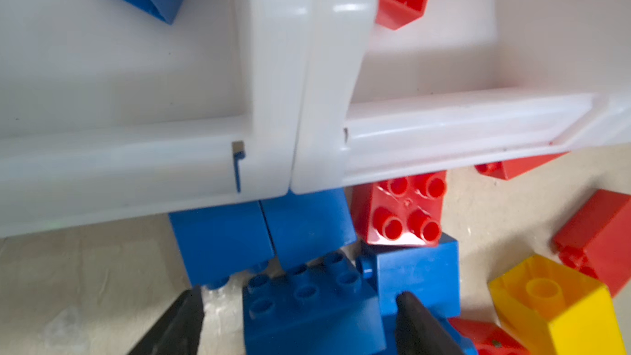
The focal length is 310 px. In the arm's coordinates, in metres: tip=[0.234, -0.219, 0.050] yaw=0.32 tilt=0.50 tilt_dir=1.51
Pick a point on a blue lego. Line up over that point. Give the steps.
Blue lego: at (309, 325)
Where the gripper would land: (288, 282)
Offset right in the image ~ 0.005 m
Offset up in the image ~ -0.008 m
Image right, in the arm's axes = (cos(yaw), sin(yaw)) = (cos(0.32), sin(0.32)) = (0.949, 0.315)
Image up, in the arm's axes = (-sin(yaw), cos(yaw)) = (-0.315, 0.949)
Move = offset right * image right + offset up * image up = 0.005 * (0.949, 0.315) + (-0.008) * (-0.315, 0.949) = (0.007, -0.006) m
New position = tip + move = (0.234, -0.219) + (0.007, -0.006) = (0.241, -0.225) m
Length of the move = sqrt(0.007**2 + (-0.006)**2) = 0.009 m
Lined up before the move (within 0.02 m)? 0.009 < 0.02, so yes
